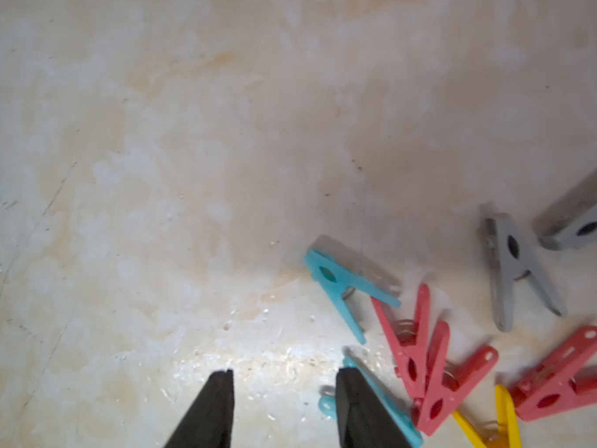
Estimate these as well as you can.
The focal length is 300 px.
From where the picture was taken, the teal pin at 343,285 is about 164mm away.
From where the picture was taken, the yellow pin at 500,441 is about 164mm away.
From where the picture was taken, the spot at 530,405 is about 157mm away.
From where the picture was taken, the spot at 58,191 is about 192mm away.
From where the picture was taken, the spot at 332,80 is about 173mm away.
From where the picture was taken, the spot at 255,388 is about 182mm away.
